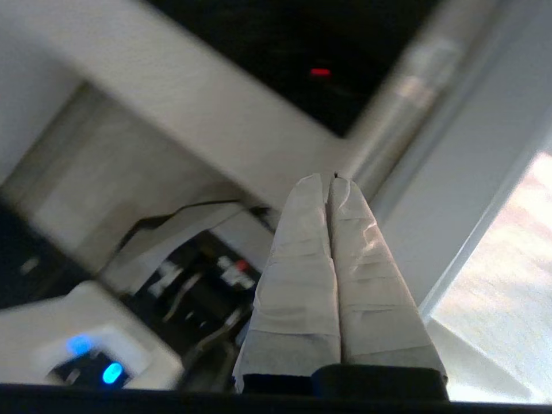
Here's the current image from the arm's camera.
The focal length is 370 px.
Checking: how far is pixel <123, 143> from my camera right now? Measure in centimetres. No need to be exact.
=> 113
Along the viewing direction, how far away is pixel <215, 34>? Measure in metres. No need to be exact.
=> 0.40
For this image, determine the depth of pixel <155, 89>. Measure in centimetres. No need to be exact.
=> 41
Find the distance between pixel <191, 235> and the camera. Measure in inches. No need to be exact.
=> 38
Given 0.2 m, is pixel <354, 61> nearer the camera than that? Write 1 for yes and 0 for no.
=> 0
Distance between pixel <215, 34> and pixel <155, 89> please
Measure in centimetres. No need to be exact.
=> 9
